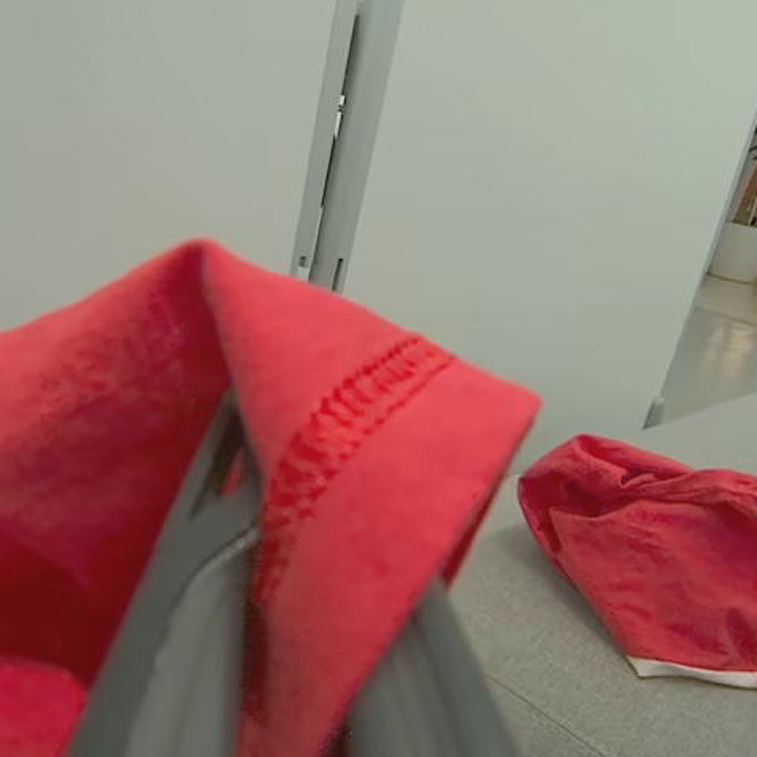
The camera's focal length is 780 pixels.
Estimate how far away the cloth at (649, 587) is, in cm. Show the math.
Actual span ≈ 13.8 cm
Edge pixels: (641, 675), (663, 457)
Span in the image = √((663 − 641)² + (675 − 457)²) = 219 px
Depth = focal length × actual span ÷ span in the image = 780 × 13.8 ÷ 219 = 49.2 cm
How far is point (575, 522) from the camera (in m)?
0.52
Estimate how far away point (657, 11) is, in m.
1.04
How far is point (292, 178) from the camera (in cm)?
74.6
